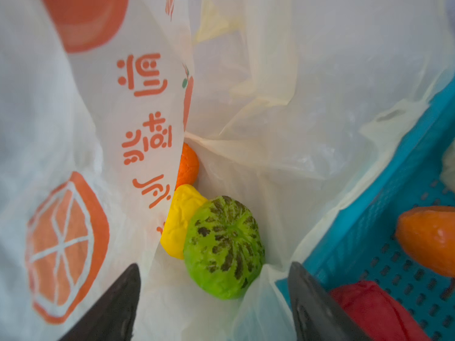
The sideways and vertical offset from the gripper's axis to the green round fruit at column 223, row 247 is 0.9 cm right and 4.3 cm down.
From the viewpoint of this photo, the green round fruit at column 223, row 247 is 16.0 cm away.
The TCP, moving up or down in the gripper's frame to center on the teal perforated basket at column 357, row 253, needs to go 7.1 cm down.
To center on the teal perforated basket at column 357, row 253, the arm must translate right.
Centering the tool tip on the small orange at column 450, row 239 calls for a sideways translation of 15.9 cm right.
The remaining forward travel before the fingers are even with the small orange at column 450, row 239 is 3.5 cm.
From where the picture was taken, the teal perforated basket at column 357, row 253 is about 18.8 cm away.
